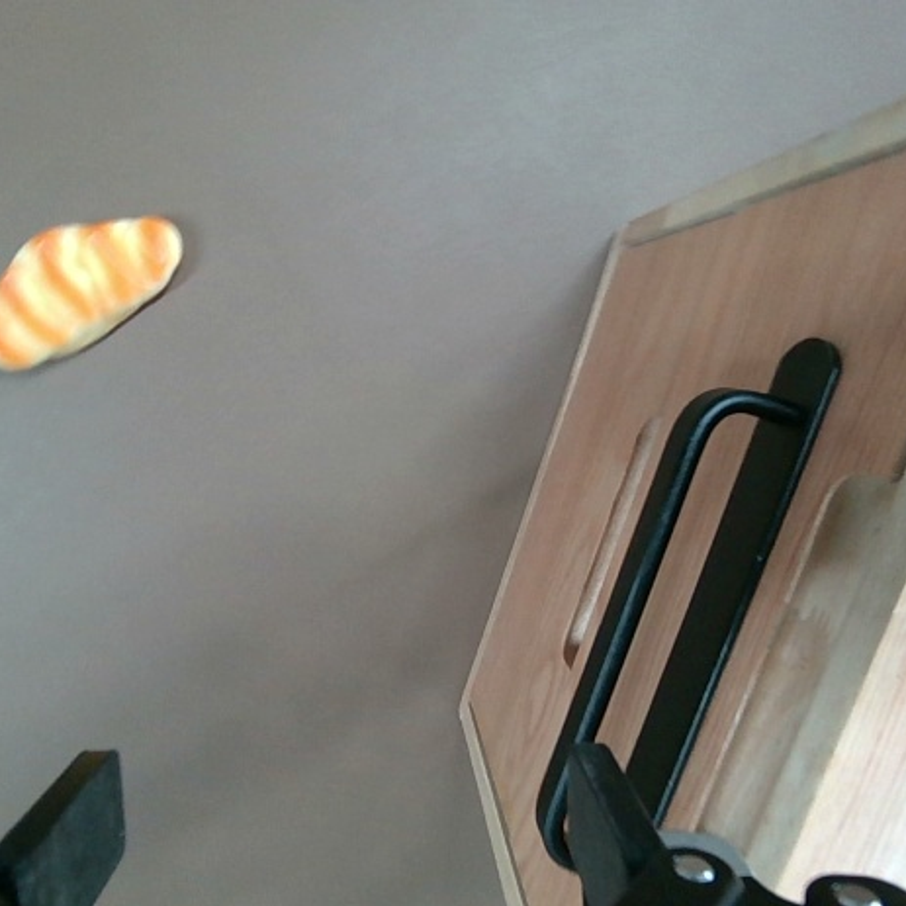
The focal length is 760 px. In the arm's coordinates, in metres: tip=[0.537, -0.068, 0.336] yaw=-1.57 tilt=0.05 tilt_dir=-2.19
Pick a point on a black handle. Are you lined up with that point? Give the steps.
Black handle: at (789, 409)
Going straight down, the gripper lands at: (354, 467)
Offset right in the image: about 0.130 m
Offset up in the image: about 0.060 m
Image right, in the arm's axes = (cos(yaw), sin(yaw)) = (cos(-1.57), sin(-1.57)) = (0.001, -1.000)
Image up, in the arm's axes = (-sin(yaw), cos(yaw)) = (1.000, 0.001)
Move = offset right * image right + offset up * image up = 0.130 * (0.001, -1.000) + 0.060 * (1.000, 0.001) = (0.060, -0.130) m
Target = tip + move = (0.537, -0.068) + (0.060, -0.130) = (0.597, -0.198) m
Distance to move = sqrt(0.060^2 + (-0.130)^2) = 0.143 m
Lined up (within 0.02 m)? 0.143 >= 0.02, so no
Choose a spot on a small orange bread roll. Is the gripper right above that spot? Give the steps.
Small orange bread roll: at (75, 278)
Going straight down, the gripper lands at: (354, 467)
Offset right in the image: about -0.152 m
Offset up in the image: about 0.113 m
Image right, in the arm's axes = (cos(yaw), sin(yaw)) = (cos(-1.57), sin(-1.57)) = (0.001, -1.000)
Image up, in the arm's axes = (-sin(yaw), cos(yaw)) = (1.000, 0.001)
Move = offset right * image right + offset up * image up = -0.152 * (0.001, -1.000) + 0.113 * (1.000, 0.001) = (0.113, 0.152) m
Target = tip + move = (0.537, -0.068) + (0.113, 0.152) = (0.650, 0.084) m
Distance to move = sqrt(0.113^2 + 0.152^2) = 0.189 m
Lined up (within 0.02 m)? 0.189 >= 0.02, so no
